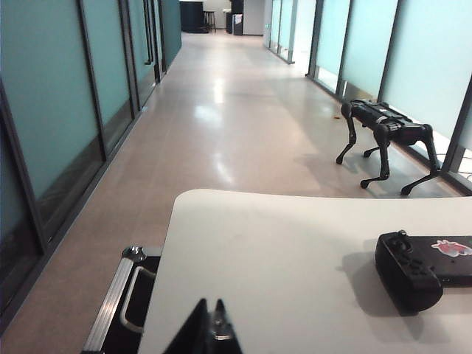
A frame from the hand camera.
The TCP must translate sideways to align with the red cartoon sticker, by 10.8 inches right.
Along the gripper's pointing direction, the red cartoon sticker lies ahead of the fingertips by 10.8 inches.
